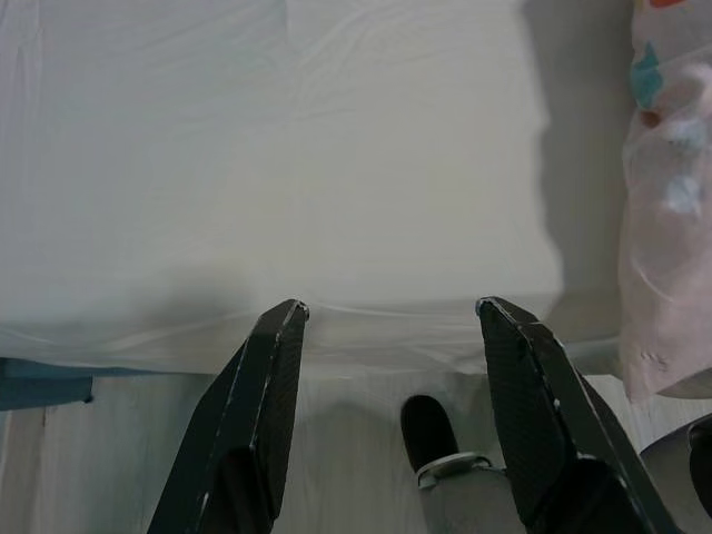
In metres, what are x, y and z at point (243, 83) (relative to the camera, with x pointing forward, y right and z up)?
(0.288, -0.074, 0.117)

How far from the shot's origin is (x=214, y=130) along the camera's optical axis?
28.3 centimetres

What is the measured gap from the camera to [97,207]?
0.948 ft

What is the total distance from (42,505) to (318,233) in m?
0.942

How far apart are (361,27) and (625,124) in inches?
6.62

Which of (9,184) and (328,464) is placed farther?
(328,464)

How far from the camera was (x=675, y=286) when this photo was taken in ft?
0.692

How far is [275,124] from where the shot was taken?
0.276m

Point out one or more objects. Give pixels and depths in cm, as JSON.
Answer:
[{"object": "pillow", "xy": [666, 223], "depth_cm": 21.3}]

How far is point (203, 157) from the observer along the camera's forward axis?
28.0 centimetres

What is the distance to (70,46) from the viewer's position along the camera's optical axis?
1.101ft

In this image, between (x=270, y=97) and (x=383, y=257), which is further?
(x=270, y=97)

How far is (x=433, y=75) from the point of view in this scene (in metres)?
0.268

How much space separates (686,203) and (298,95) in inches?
8.54

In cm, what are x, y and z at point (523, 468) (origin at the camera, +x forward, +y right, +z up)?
(8.3, 3.1, -3.8)

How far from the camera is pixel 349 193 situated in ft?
0.845

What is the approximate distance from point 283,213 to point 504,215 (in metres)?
0.123

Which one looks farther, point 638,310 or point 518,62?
point 518,62
